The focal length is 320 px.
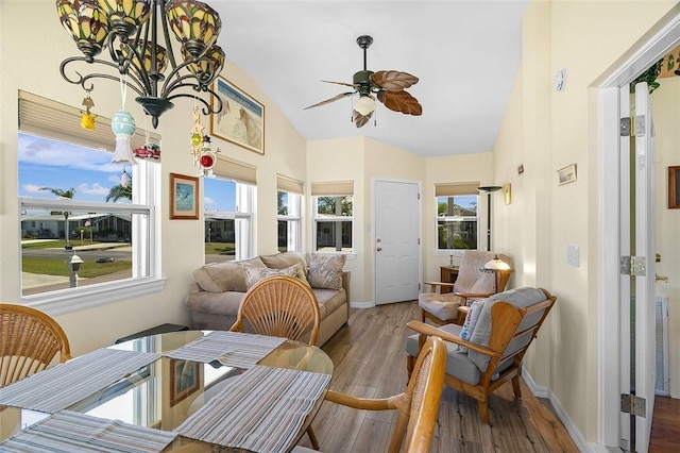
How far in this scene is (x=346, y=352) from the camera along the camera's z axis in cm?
319

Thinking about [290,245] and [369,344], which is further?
[290,245]

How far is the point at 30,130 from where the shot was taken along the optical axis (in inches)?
72.2

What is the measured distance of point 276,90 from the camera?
403 cm

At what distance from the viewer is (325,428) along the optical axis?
2012 millimetres

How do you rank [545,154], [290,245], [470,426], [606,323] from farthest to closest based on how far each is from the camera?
[290,245] → [545,154] → [470,426] → [606,323]

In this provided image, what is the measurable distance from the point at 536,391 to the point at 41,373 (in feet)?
9.58

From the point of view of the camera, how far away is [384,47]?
2.98m

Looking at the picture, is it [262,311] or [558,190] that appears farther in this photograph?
[558,190]

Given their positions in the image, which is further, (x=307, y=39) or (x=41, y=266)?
(x=307, y=39)

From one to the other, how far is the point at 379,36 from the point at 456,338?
8.37 feet

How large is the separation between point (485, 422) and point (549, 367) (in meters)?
0.74

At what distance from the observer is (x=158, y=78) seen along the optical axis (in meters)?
1.24

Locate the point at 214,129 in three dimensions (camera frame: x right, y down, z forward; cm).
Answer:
(-129, -99, 327)

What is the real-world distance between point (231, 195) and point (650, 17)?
3513 millimetres

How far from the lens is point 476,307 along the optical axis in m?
2.01

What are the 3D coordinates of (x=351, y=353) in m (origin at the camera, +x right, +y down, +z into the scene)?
(0.11, 1.26, 3.17)

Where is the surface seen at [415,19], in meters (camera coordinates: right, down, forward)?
(0.62, -1.69, 2.62)

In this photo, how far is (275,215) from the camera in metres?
4.46

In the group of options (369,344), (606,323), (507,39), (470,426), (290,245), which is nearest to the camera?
(606,323)

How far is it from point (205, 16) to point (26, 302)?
74.2 inches

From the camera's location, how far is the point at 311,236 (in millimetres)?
5227

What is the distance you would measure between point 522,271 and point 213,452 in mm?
3008
